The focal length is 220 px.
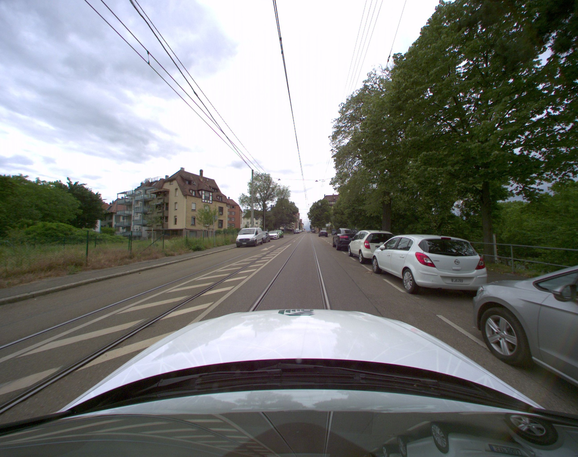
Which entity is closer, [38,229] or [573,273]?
[573,273]

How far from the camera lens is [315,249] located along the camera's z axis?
1594cm

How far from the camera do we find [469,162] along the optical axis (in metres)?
7.25

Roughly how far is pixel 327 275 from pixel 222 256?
7614 mm

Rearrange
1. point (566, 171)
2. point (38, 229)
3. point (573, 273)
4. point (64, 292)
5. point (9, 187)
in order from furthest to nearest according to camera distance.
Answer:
point (9, 187) → point (38, 229) → point (566, 171) → point (64, 292) → point (573, 273)

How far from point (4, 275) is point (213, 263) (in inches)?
238

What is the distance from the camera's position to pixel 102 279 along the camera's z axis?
24.4 feet

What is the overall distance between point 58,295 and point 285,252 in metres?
10.5

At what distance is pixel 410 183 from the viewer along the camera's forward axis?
8016 mm

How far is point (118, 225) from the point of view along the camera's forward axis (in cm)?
5671

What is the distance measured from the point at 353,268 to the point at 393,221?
21962mm

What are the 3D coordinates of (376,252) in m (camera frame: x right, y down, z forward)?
(3.04, 0.92, 7.93)

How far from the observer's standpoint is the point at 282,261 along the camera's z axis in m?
10.2

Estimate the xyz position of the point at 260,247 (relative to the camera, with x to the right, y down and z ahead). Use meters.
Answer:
(-2.86, 1.73, 19.07)

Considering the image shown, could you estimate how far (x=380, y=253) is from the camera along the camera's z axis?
743 centimetres

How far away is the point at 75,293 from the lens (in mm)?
5577

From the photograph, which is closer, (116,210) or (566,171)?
(566,171)

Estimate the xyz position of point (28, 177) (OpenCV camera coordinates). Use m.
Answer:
(-50.47, -9.46, 41.28)

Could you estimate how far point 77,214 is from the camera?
55.1 metres

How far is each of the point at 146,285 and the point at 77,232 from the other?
3537 cm

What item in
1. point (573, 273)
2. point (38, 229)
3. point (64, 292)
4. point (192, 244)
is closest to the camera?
point (573, 273)

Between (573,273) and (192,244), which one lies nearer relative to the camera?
(573,273)

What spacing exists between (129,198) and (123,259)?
63325mm
